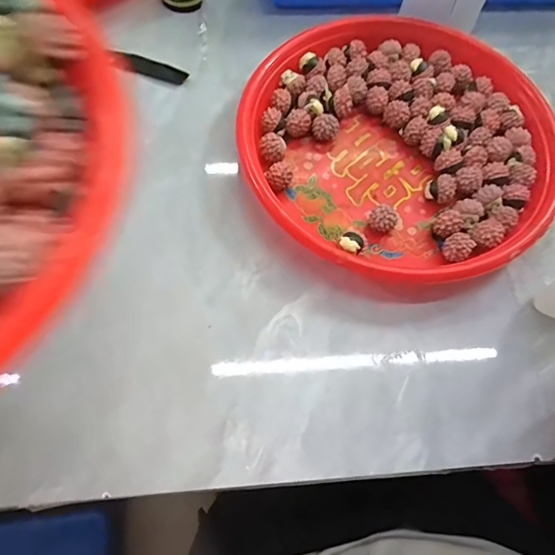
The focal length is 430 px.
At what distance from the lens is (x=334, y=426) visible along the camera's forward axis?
26.3 centimetres

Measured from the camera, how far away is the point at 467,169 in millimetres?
321

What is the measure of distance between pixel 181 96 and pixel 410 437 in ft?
1.023

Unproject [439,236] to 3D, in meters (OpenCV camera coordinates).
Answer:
(0.116, -0.029, 0.311)

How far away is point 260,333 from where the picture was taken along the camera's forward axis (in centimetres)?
28.0

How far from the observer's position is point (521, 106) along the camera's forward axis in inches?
13.69

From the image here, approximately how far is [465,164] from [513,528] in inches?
13.57

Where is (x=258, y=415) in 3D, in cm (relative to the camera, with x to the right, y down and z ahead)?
(-1.2, 8.6, 26.1)

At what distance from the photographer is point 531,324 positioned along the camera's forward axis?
0.294 m

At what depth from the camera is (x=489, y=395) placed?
0.903ft

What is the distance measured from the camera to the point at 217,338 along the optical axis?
0.276 metres

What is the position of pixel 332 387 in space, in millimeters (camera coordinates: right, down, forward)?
(35, 71, 272)

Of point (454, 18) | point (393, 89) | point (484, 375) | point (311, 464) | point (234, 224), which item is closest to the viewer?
point (311, 464)

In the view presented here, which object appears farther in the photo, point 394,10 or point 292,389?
point 394,10

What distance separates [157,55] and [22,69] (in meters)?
0.259

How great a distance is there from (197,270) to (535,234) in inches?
8.98

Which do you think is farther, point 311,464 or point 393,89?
point 393,89

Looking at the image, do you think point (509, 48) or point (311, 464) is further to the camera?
point (509, 48)

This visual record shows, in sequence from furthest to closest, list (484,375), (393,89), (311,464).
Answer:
(393,89) → (484,375) → (311,464)

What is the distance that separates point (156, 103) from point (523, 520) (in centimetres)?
50.0

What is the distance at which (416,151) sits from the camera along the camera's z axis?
13.43 inches

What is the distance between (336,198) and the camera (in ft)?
1.070

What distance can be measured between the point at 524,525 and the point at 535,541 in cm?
1.6
